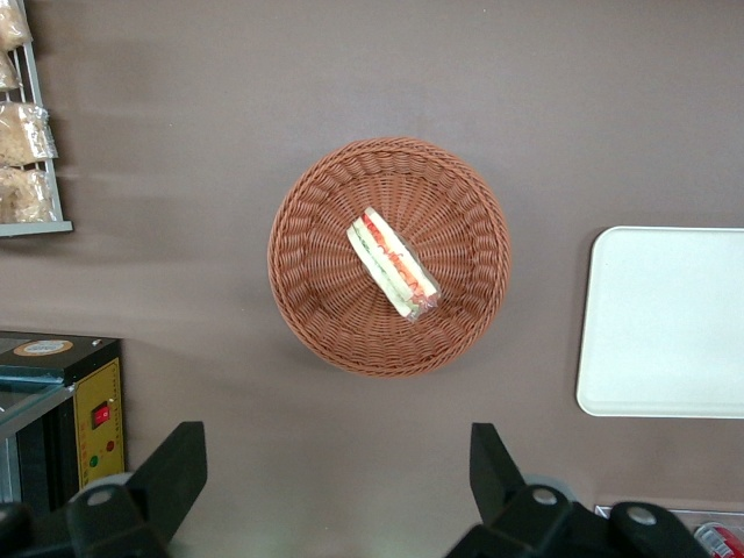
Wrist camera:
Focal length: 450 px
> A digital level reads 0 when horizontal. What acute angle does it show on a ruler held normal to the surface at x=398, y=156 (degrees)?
28
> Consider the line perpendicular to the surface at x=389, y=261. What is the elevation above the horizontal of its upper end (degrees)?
49
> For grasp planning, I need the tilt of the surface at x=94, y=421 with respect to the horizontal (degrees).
89
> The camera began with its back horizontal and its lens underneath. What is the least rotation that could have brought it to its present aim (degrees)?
10
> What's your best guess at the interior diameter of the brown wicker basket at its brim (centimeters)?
27.5
